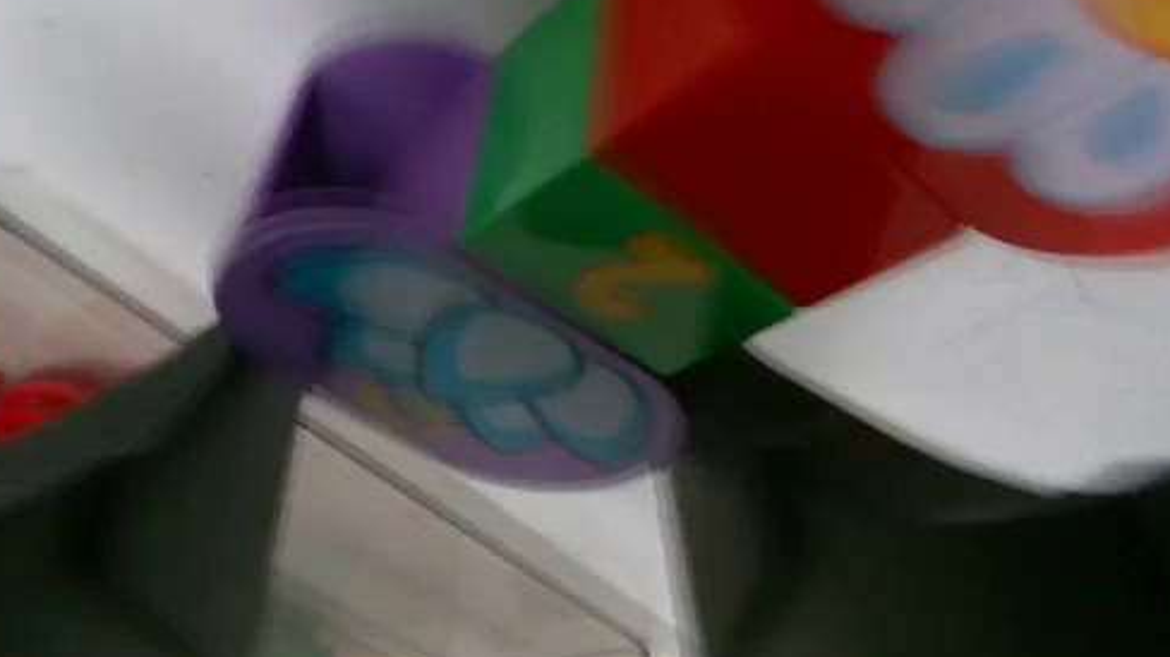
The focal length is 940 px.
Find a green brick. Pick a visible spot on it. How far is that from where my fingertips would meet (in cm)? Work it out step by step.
Where the fingertips would meet: at (473, 307), depth ≈ 14.9 cm
Green brick: at (555, 217), depth ≈ 9.0 cm
Ahead = object depth - fingertip depth = 9.0 - 14.9 = -5.9 cm
Right of the fingertips ≈ 1.0 cm
Down from the fingertips ≈ -1.5 cm
Total distance = √(ahead² + right² + down²) = √((-5.9)² + 1.0² + (-1.5)²) = 6.2 cm
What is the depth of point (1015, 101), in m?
0.075
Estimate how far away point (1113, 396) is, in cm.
15.5
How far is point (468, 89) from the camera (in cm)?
11.4
